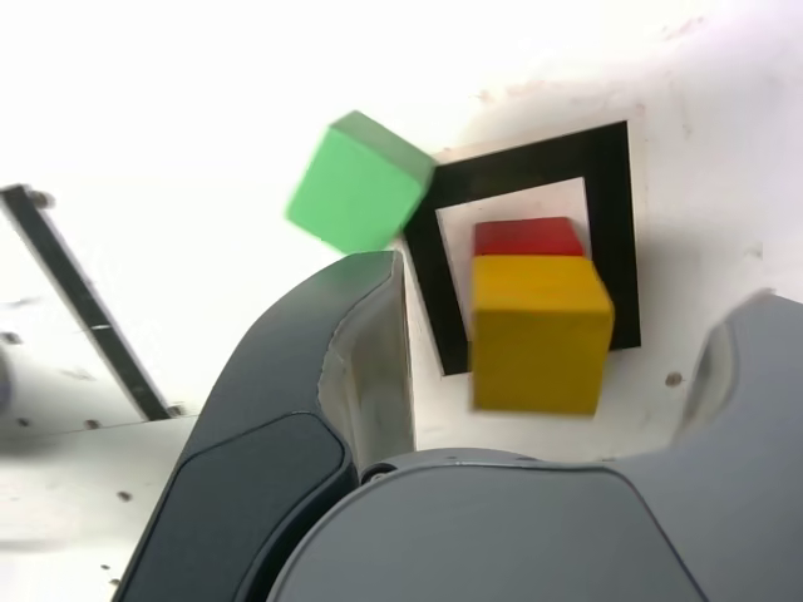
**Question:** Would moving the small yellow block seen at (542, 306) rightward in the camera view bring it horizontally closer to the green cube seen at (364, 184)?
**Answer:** no

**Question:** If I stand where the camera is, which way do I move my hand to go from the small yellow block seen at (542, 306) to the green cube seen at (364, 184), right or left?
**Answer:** left

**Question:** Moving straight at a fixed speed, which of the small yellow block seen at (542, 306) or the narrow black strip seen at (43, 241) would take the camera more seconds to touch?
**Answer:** the narrow black strip

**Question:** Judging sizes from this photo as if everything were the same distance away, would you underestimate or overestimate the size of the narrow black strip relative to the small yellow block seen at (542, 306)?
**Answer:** underestimate

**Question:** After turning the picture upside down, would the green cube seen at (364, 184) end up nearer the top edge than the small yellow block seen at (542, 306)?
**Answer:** no

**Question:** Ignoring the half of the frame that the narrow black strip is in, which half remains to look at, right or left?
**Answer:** right

